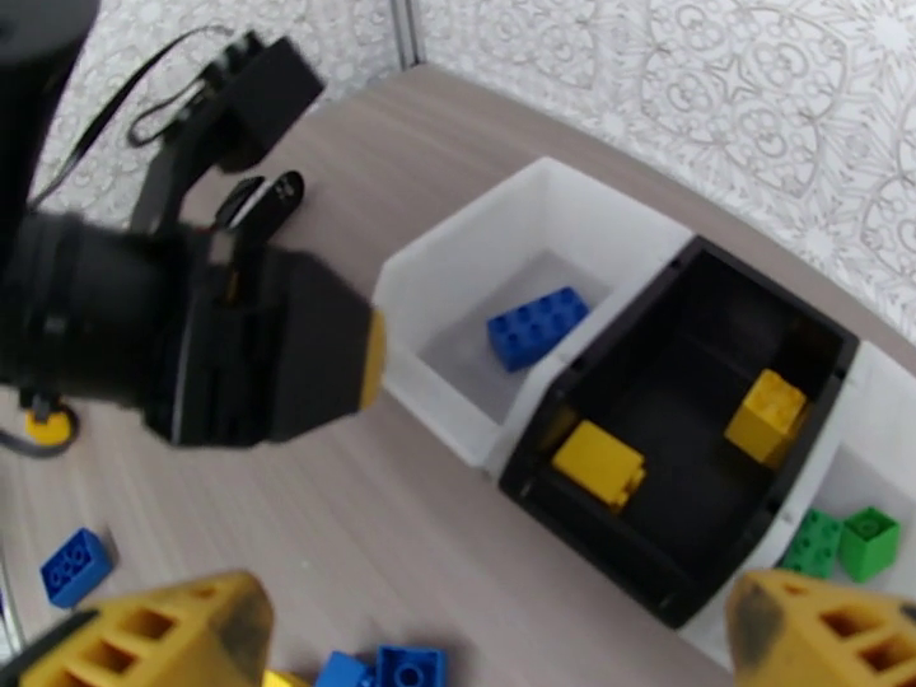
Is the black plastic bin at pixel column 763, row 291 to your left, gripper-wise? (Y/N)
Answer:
N
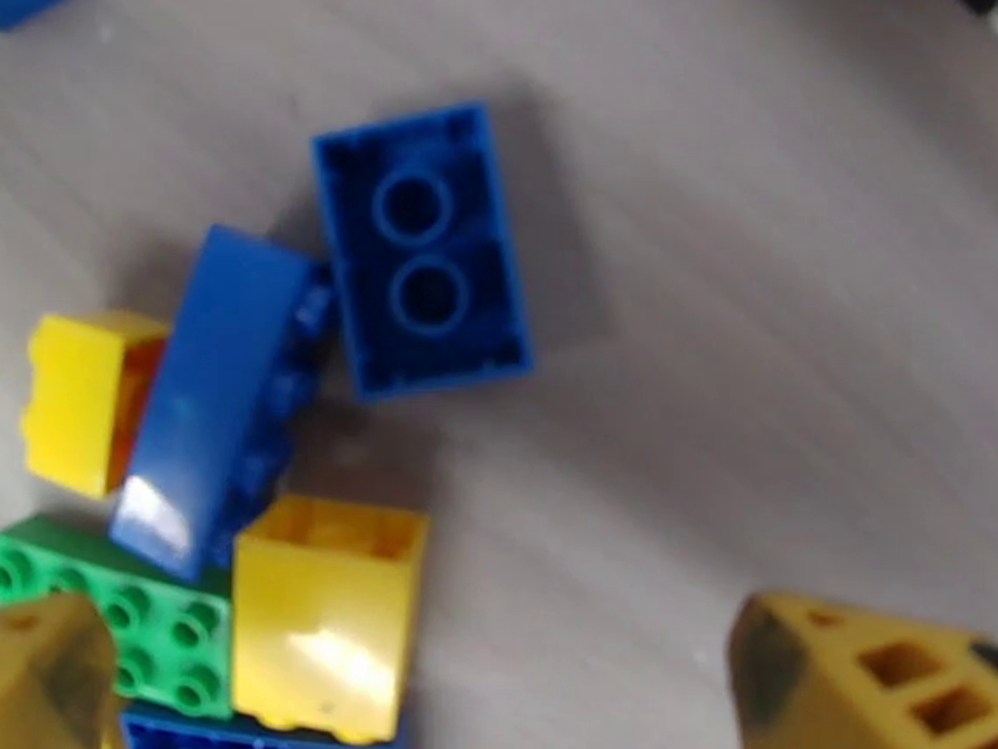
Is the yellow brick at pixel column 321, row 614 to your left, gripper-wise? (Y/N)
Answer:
Y
